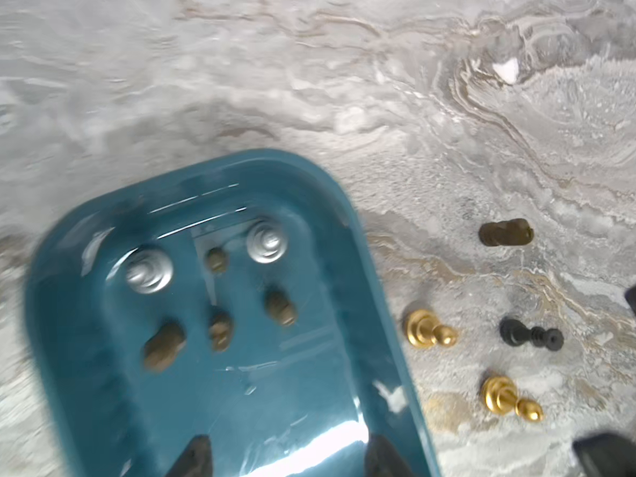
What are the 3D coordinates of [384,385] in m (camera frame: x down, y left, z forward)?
(0.077, -0.036, 0.201)

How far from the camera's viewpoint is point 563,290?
28.1 centimetres

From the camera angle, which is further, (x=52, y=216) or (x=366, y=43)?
(x=366, y=43)

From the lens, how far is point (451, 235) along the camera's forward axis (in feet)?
0.867

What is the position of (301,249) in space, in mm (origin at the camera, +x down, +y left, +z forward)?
(7, 12, 235)

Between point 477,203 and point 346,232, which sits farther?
point 477,203

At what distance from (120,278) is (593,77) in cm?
36.8

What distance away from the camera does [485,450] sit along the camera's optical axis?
261 mm

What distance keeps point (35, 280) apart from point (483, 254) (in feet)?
0.888

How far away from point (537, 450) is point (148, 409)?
10.76 inches

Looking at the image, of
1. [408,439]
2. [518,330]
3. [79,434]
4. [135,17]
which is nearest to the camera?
[79,434]

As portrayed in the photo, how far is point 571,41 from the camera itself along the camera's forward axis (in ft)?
0.968

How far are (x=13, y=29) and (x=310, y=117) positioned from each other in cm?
18.9

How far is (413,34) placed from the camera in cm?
26.7

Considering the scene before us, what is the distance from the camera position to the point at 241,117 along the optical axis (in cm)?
23.7

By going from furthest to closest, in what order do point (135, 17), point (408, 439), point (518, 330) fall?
1. point (518, 330)
2. point (135, 17)
3. point (408, 439)

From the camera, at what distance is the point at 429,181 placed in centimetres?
26.3

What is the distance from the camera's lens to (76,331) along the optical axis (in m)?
0.178

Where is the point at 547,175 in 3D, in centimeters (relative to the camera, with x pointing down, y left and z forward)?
(-4.3, -16.9, 28.3)

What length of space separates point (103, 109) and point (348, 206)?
0.541 ft

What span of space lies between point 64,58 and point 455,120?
261 mm

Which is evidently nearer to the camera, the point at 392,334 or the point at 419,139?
the point at 392,334

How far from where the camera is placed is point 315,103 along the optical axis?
24.8 cm
